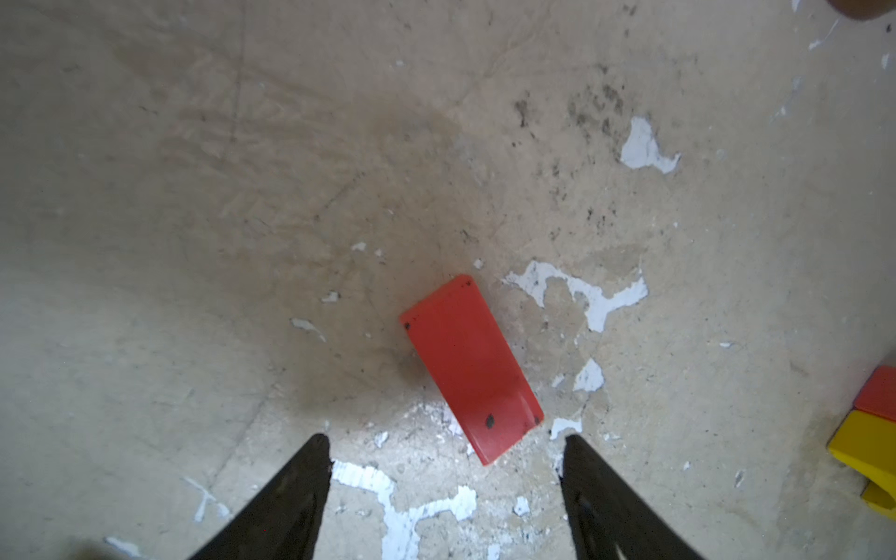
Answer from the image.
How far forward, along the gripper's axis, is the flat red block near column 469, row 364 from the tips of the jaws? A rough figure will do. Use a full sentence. The flat red block near column 469, row 364 lies ahead of the gripper tips, along the gripper axis, by 1 inch.
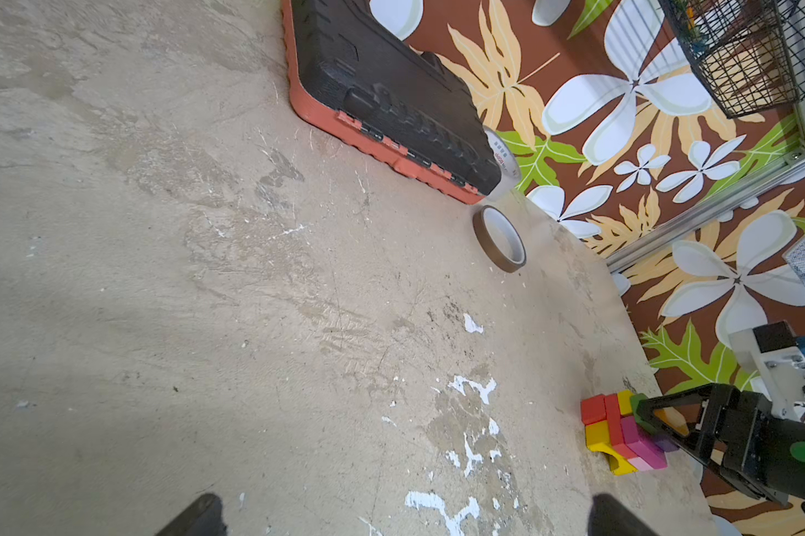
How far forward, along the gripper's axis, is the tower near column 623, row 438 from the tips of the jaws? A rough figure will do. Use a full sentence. The tower near column 623, row 438 lies ahead of the gripper tips, along the gripper axis, by 9 inches.
